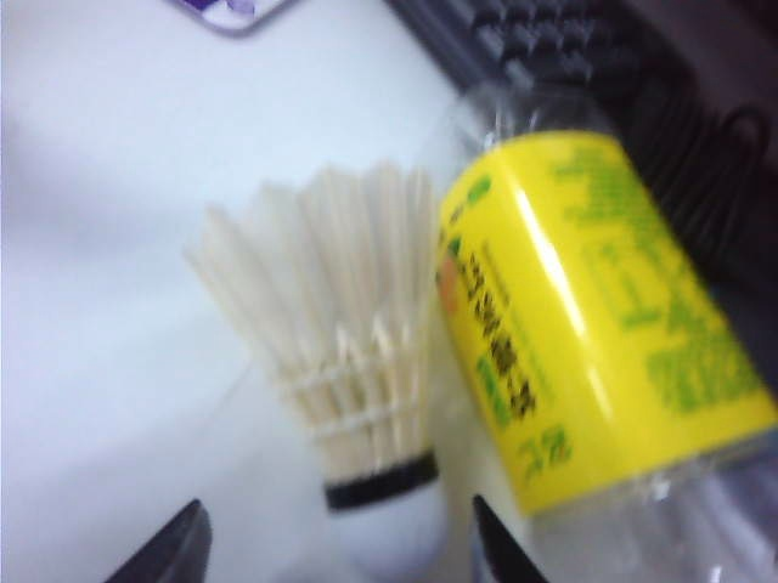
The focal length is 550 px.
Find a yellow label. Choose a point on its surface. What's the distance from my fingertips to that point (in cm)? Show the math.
Where the fingertips would meet: at (344, 504), depth ≈ 9.6 cm
Yellow label: at (609, 371), depth ≈ 11.6 cm
Ahead = object depth - fingertip depth = 11.6 - 9.6 = 2.0 cm
Right of the fingertips ≈ 5.4 cm
Down from the fingertips ≈ -2.0 cm
Distance = sqrt(ahead^2 + right^2 + down^2) = sqrt(2.0^2 + 5.4^2 + (-2.0)^2) = 6.1 cm
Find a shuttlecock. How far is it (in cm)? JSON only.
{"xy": [320, 276], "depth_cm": 11.0}
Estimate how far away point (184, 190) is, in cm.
16.7
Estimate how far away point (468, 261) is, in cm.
14.6
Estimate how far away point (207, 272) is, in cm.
11.1
